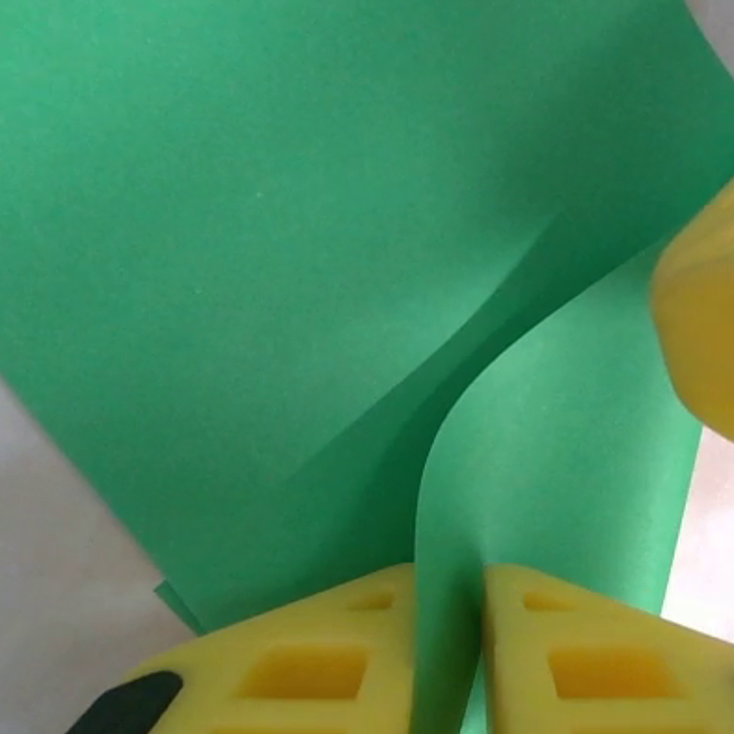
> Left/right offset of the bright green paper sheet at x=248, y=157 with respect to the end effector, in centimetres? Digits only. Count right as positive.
-2.3
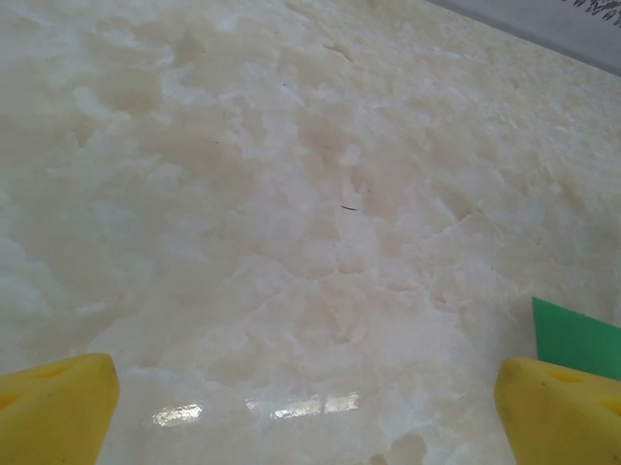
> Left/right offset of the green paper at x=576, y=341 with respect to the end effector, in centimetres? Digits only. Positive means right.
+22.4
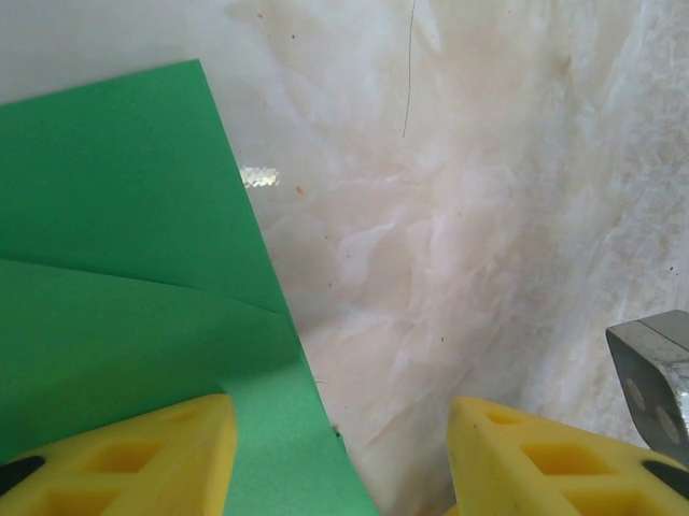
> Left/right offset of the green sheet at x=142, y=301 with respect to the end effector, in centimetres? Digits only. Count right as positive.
-3.6
